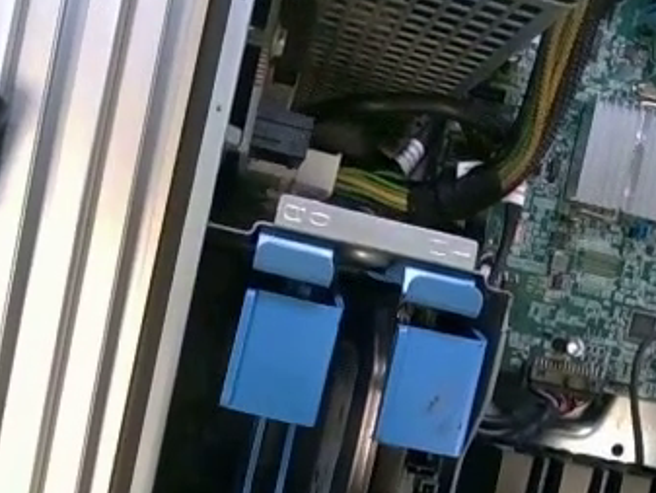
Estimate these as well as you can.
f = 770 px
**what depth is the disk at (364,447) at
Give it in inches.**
The disk at (364,447) sits about 6.7 inches away.

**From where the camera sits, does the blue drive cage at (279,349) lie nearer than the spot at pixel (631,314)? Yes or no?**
Yes.

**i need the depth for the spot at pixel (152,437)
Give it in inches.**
Around 5.7 inches.

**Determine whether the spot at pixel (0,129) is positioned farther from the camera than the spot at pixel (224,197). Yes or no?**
Yes.

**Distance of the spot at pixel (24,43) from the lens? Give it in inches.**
Somewhere near 12.4 inches.

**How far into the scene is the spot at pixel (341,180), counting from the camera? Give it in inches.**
Approximately 9.0 inches.

